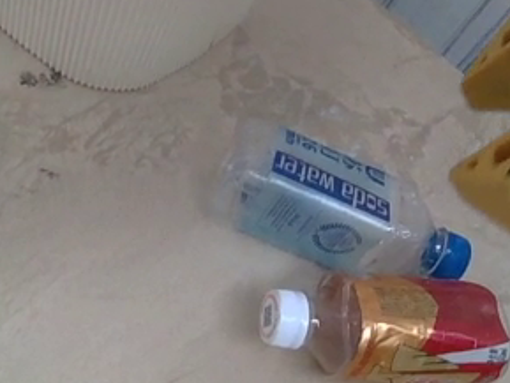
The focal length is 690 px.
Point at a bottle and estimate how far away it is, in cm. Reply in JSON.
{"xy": [431, 336], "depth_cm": 35.7}
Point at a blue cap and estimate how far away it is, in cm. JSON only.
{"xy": [447, 256], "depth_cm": 41.6}
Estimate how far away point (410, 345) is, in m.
0.35
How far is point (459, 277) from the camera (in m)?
0.42
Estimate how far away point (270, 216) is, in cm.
40.3
